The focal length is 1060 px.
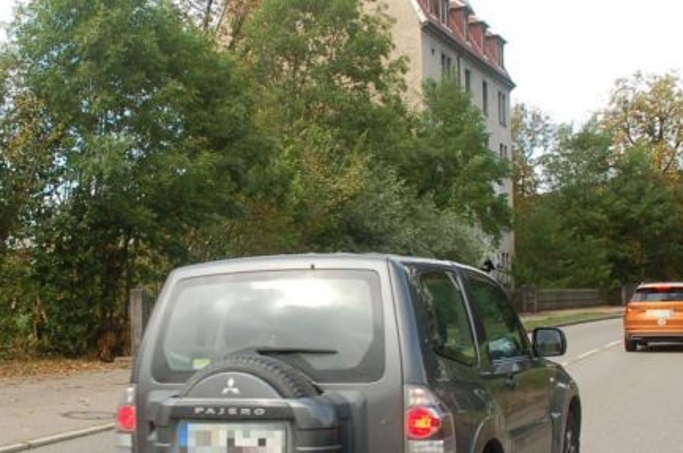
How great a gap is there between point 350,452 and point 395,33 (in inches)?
1960

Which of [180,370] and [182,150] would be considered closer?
[180,370]

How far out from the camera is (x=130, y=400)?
531 centimetres

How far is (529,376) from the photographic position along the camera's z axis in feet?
22.2

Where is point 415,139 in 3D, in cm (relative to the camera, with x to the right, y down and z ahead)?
(294, -348, 4319)

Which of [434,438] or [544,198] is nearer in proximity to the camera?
[434,438]

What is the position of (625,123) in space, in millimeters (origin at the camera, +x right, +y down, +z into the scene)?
(20139, -7273, 78136)

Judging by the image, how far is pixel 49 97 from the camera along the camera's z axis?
19.5 meters

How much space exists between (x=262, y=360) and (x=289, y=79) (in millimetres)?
32474

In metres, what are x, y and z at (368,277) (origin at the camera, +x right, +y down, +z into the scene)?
(0.13, 0.25, 5.21)

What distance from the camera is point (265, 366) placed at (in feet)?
16.1

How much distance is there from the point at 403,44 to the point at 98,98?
35.2 meters

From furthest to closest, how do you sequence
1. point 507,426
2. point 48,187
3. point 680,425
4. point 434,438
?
point 48,187
point 680,425
point 507,426
point 434,438

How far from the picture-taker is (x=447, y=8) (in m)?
58.7

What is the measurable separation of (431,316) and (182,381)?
1281 millimetres

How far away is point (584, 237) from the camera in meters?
74.0

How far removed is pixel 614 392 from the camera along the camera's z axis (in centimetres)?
1670

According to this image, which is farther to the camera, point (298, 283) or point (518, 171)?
point (518, 171)

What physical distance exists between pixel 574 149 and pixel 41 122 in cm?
5918

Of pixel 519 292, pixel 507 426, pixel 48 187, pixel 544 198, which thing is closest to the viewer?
pixel 507 426

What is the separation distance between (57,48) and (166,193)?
11.3ft

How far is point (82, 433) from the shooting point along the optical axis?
11.9 meters

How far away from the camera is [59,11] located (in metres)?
19.9
